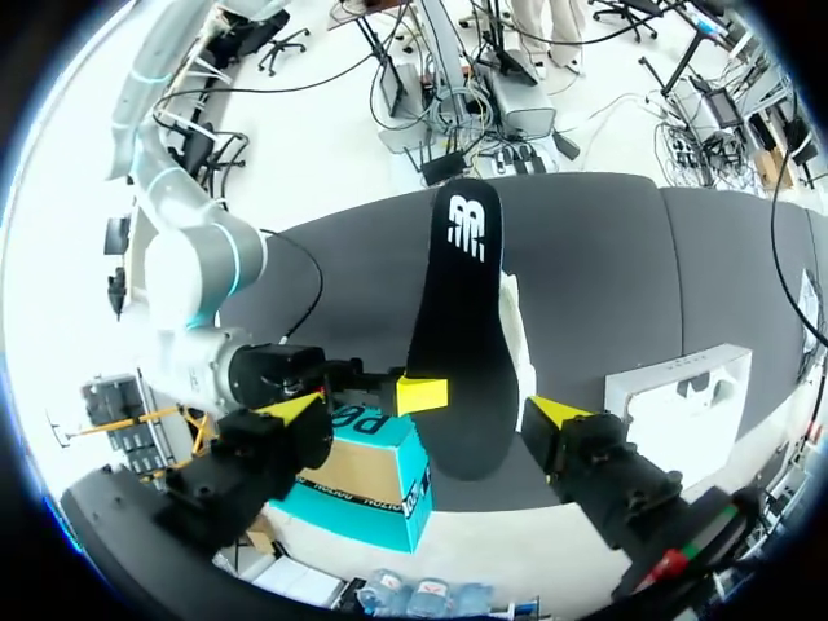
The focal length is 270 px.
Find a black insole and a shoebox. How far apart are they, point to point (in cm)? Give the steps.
Black insole: pixel (458, 343), depth ≈ 20.1 cm
Shoebox: pixel (369, 494), depth ≈ 54.6 cm
Offset in the image plane ≈ 46.6 cm
Depth offset = 54.6 − 20.1 = 34.5 cm
Distance = √(offset in the image plane² + depth offset²) = √(46.6² + 34.5²) = 58.0 cm
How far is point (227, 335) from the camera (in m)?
0.212
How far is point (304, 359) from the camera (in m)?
0.207
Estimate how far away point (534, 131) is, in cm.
96.6
